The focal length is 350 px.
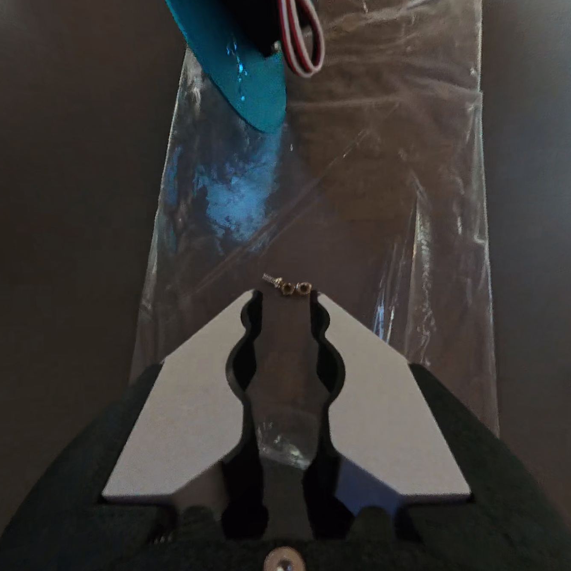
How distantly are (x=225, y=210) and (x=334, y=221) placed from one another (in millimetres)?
58

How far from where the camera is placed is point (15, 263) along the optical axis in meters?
0.184

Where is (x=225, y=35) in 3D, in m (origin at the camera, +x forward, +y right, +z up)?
(0.157, -0.024, 0.100)

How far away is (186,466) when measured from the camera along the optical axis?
0.064 m

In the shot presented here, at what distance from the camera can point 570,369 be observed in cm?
15.8

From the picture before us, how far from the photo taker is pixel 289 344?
16.5 cm

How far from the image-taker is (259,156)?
0.204 metres

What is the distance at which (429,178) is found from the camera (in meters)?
0.197

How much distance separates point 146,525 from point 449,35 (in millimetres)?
289

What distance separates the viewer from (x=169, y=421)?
75mm

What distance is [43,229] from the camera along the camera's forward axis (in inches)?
7.51

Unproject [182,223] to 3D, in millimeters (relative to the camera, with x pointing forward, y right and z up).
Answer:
(190, -55, 31)

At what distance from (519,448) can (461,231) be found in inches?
4.31

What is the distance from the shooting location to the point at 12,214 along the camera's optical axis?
19.4cm

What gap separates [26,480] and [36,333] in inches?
2.69

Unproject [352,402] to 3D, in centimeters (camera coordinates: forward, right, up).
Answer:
(8.0, 1.6, -2.8)
